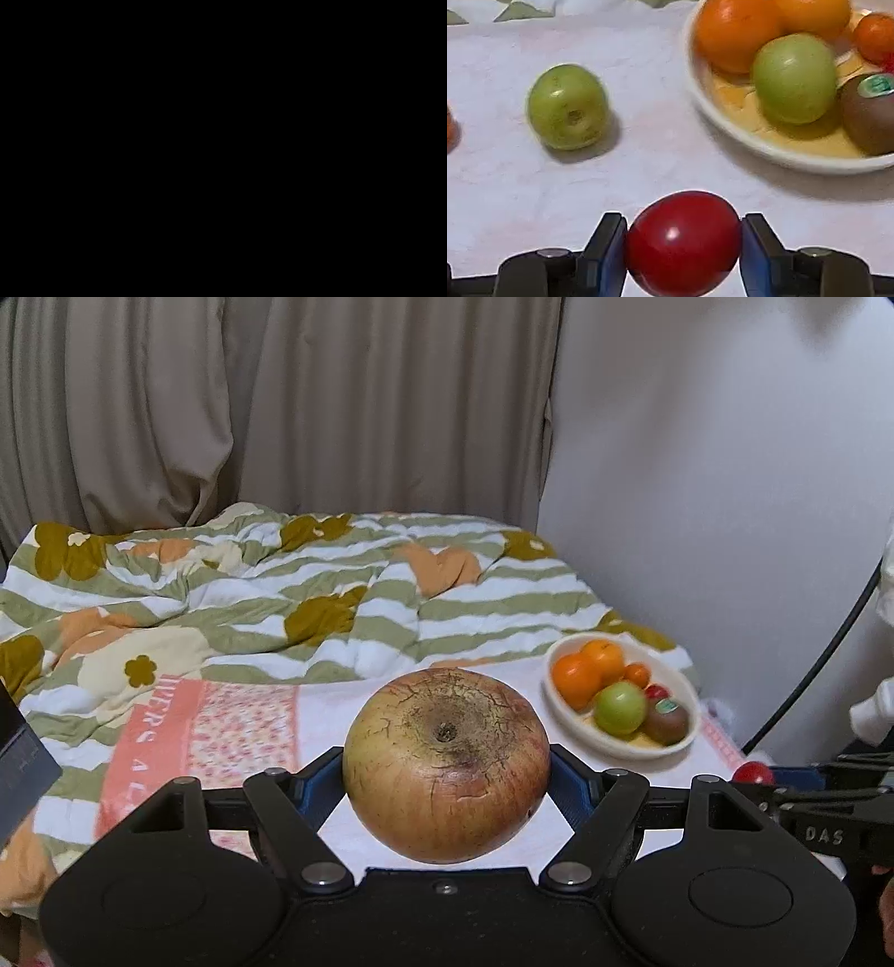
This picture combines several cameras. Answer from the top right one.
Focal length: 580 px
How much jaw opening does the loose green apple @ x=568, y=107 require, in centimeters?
5.1 cm

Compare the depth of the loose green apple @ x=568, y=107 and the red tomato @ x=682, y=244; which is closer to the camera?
the red tomato

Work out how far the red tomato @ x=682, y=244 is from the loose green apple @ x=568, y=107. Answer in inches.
8.8 in

